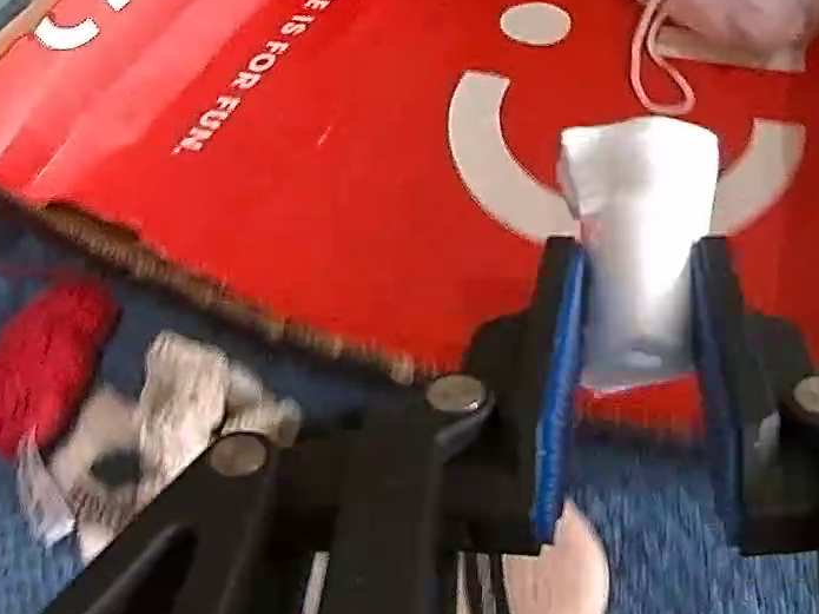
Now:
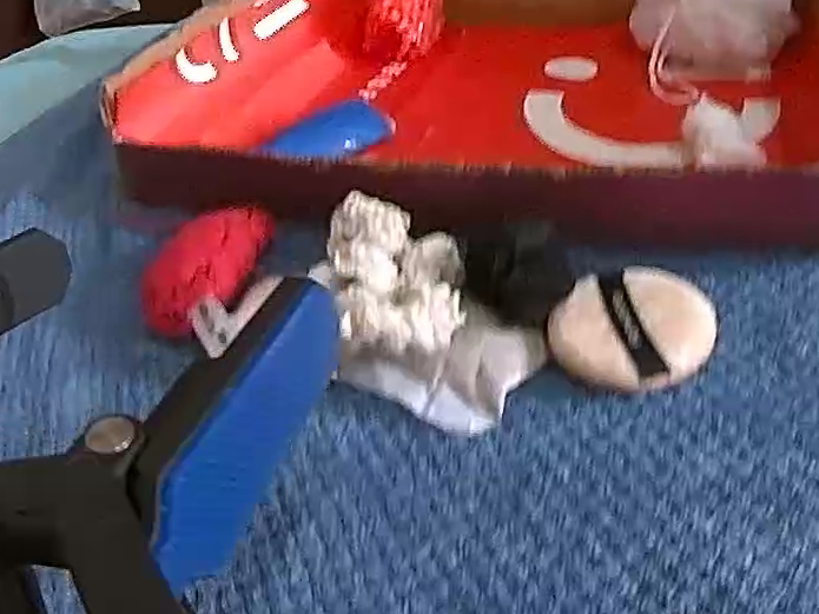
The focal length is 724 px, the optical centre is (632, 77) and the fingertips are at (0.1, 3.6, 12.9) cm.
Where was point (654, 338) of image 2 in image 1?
out of view
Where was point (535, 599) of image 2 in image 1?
out of view
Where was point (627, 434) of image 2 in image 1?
out of view
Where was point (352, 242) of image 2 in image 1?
[158, 413]
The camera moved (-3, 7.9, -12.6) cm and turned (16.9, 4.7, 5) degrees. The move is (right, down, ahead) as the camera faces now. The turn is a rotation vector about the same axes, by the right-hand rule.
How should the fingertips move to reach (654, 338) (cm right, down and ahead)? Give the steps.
In image 1: out of view, so can't triangulate
Estimated depth ≈ 21.2 cm
Right of the camera ≈ 0.7 cm
Down from the camera ≈ 8.0 cm
Offset = (right, down, depth) - fingertips = (0.7, 8.0, 21.2) - (0.1, 3.6, 12.9) = (0.6, 4.4, 8.3) cm
Between the fingers? no
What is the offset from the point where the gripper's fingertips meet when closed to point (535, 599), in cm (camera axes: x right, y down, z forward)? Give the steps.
In image 1: out of view, so can't triangulate
Estimated depth ≈ 13.7 cm
Right of the camera ≈ -2.3 cm
Down from the camera ≈ 12.3 cm
Offset = (right, down, depth) - fingertips = (-2.3, 12.3, 13.7) - (0.1, 3.6, 12.9) = (-2.4, 8.7, 0.8) cm
Between the fingers? no
